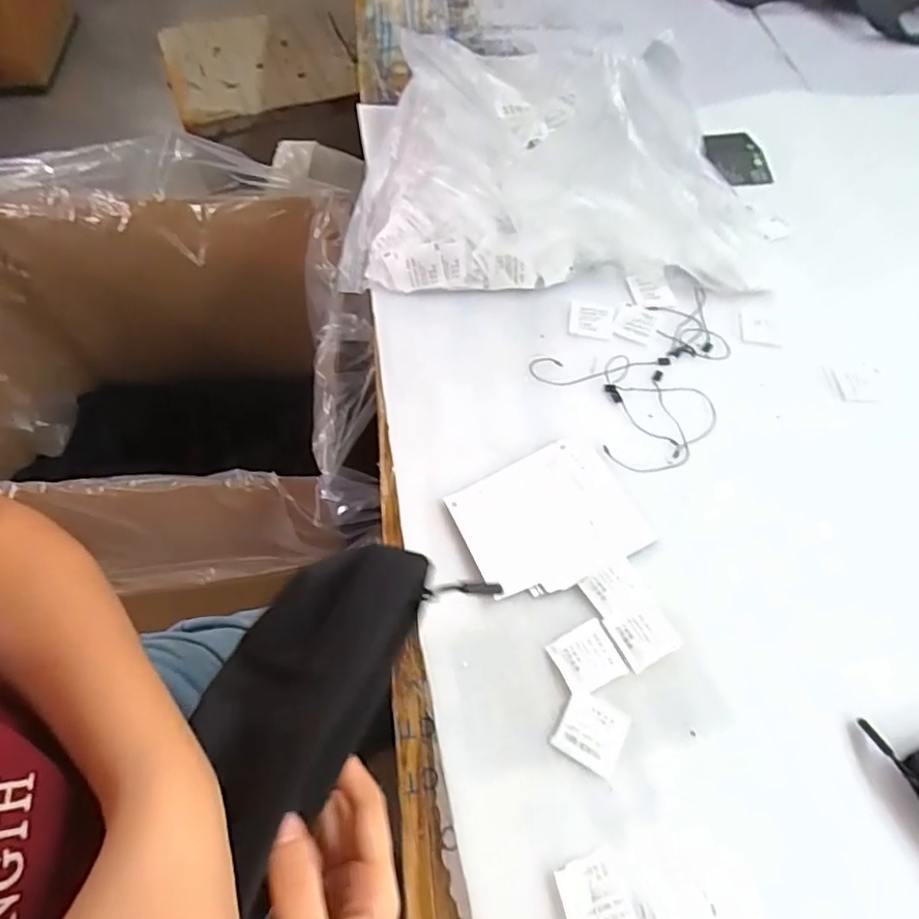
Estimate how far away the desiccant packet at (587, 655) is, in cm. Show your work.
Endpoints: (570, 630), (604, 686)
Real span ≈ 4.4 cm
Apparent span = √((604 − 570)² + (686 − 630)²) = 66 px
Focal length ≈ 590 px
Distance from the camera = focal length × real span / apparent span = 590 × 4.4 / 66 = 39.3 cm
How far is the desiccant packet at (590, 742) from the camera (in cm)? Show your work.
Endpoints: (560, 718), (622, 748)
Real span ≈ 4.4 cm
Apparent span = √((622 − 560)² + (748 − 718)²) = 69 px
Distance from the camera = focal length × real span / apparent span = 590 × 4.4 / 69 = 37.6 cm
